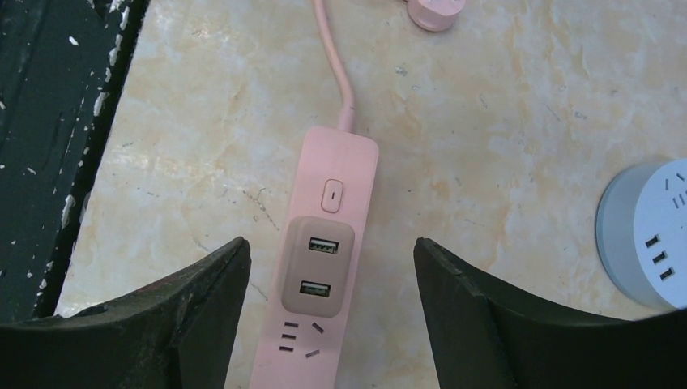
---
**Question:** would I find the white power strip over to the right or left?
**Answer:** Right

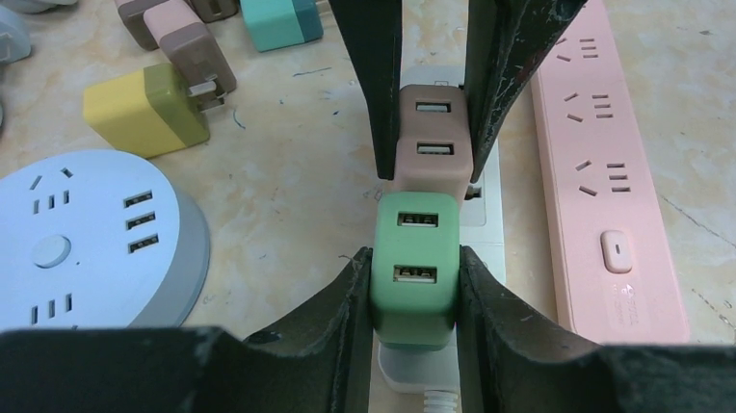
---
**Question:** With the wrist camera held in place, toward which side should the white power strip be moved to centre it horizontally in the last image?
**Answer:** Right

